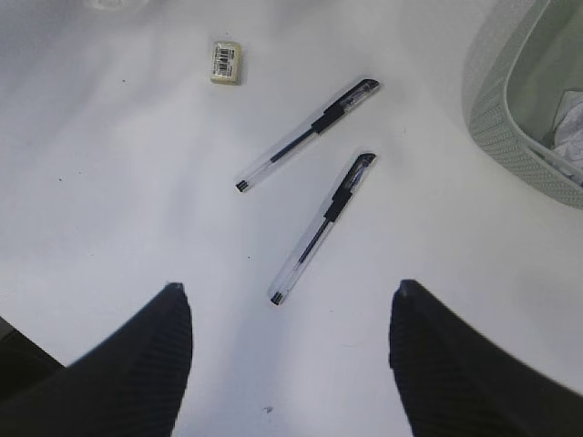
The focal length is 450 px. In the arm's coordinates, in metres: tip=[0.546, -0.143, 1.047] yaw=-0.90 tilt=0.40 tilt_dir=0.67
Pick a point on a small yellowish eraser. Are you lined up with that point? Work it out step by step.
Small yellowish eraser: pixel (225, 50)
Spot straight below the gripper: (283, 223)
Offset right in the picture ≈ -0.050 m
Offset up in the picture ≈ 0.147 m
Picture right, in the arm's axes = (cos(yaw), sin(yaw)) = (cos(-0.90), sin(-0.90)) = (0.622, -0.783)
Picture up, in the arm's axes = (-sin(yaw), cos(yaw)) = (0.783, 0.622)
Move = offset right * picture right + offset up * picture up = -0.050 * (0.622, -0.783) + 0.147 * (0.783, 0.622) = (0.084, 0.131) m
New position = tip + move = (0.546, -0.143) + (0.084, 0.131) = (0.630, -0.012) m
Length of the move = sqrt(0.084^2 + 0.131^2) = 0.156 m
Lined up (within 0.02 m)? 0.156 >= 0.02, so no
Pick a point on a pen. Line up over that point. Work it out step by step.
Pen: pixel (302, 254)
Spot straight below the gripper: (283, 223)
Offset right in the picture ≈ 0.016 m
Offset up in the picture ≈ -0.027 m
Picture right, in the arm's axes = (cos(yaw), sin(yaw)) = (cos(-0.90), sin(-0.90)) = (0.622, -0.783)
Picture up, in the arm's axes = (-sin(yaw), cos(yaw)) = (0.783, 0.622)
Move = offset right * picture right + offset up * picture up = 0.016 * (0.622, -0.783) + (-0.027) * (0.783, 0.622) = (-0.011, -0.029) m
New position = tip + move = (0.546, -0.143) + (-0.011, -0.029) = (0.535, -0.172) m
Length of the move = sqrt((-0.011)^2 + (-0.029)^2) = 0.031 m
Lined up before the move (within 0.02 m)? 0.031 >= 0.02, so no
